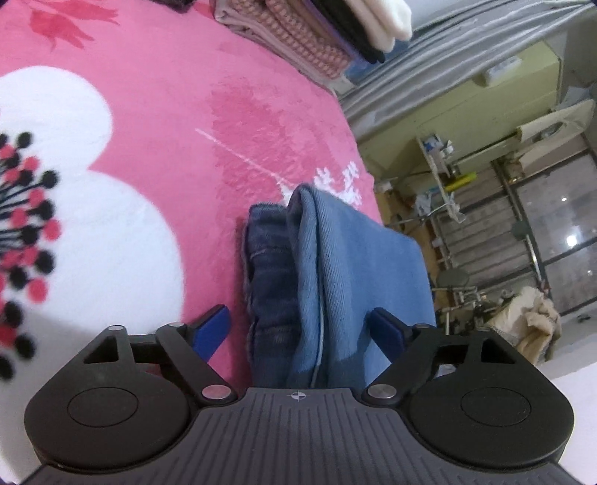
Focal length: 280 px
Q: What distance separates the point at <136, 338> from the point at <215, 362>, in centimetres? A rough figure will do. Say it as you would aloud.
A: Six centimetres.
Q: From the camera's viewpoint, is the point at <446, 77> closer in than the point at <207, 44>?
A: No.
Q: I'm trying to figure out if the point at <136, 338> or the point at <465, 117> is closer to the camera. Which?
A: The point at <136, 338>.
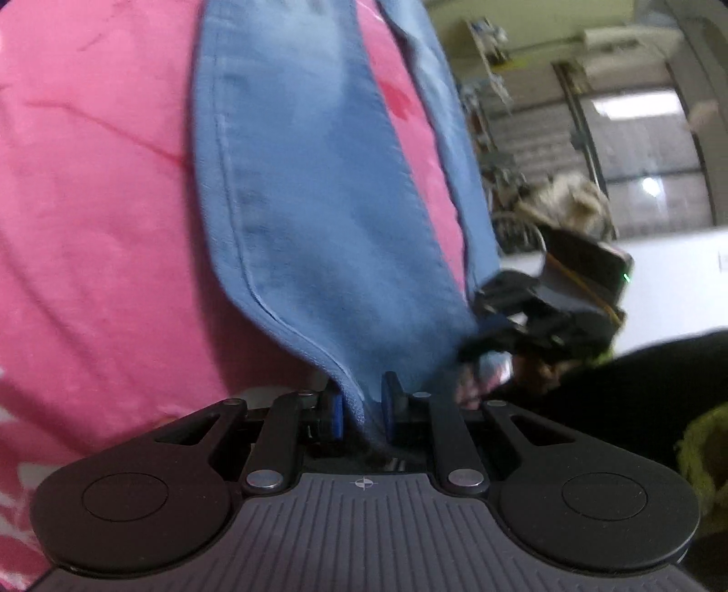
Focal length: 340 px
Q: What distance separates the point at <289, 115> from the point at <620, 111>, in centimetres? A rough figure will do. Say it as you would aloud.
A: Three hundred thirty-seven centimetres.
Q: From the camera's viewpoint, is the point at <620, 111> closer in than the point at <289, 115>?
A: No.
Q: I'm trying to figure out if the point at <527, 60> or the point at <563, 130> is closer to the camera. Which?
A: The point at <527, 60>.
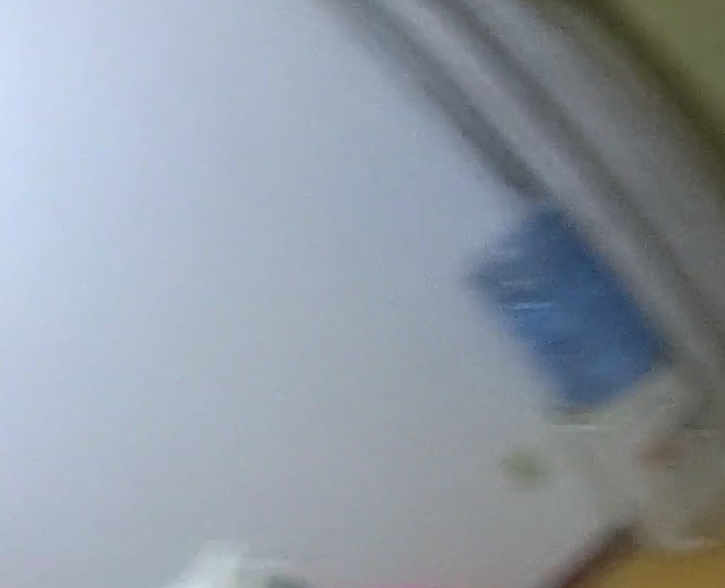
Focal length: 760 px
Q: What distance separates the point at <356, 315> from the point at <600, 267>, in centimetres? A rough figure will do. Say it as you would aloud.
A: Fifty-one centimetres.
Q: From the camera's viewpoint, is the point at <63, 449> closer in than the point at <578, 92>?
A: No.
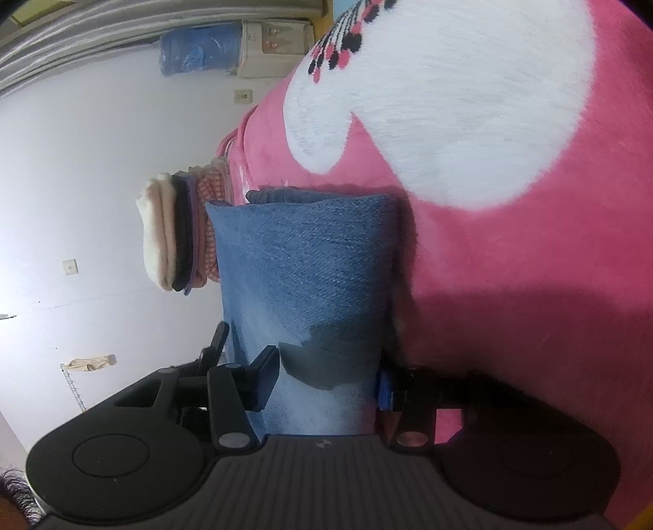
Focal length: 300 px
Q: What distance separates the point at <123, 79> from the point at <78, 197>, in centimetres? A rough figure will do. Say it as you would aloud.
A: Sixty-four centimetres.
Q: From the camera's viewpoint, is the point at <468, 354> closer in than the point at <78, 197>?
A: Yes.
